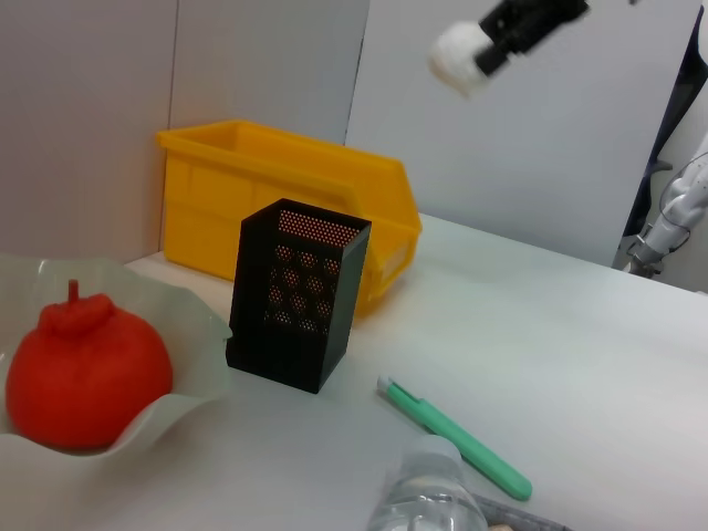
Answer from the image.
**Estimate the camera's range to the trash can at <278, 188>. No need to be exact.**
56 centimeters

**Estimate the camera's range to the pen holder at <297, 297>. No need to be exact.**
45 centimeters

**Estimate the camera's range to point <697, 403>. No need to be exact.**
56 centimeters

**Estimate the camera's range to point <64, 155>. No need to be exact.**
51 centimeters

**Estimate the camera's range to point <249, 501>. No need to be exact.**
36 centimeters

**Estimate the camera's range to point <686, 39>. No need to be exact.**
81 centimeters

